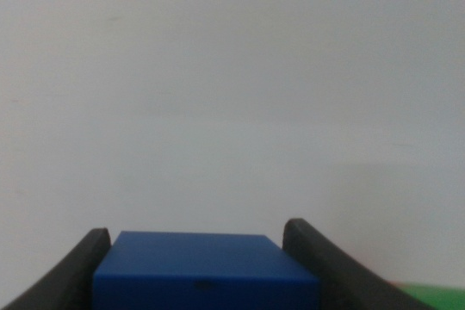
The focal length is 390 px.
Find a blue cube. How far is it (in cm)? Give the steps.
Position in the image: (165, 270)
Edges: (96, 270), (306, 270)
Apparent span = 306 - 96 = 210 px
Actual span: about 5.4 cm
Depth = focal length * actual span / apparent span = 390 * 5.4 / 210 = 10.0 cm
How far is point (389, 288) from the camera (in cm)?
8.0
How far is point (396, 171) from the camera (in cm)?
33.5
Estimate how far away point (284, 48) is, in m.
0.344
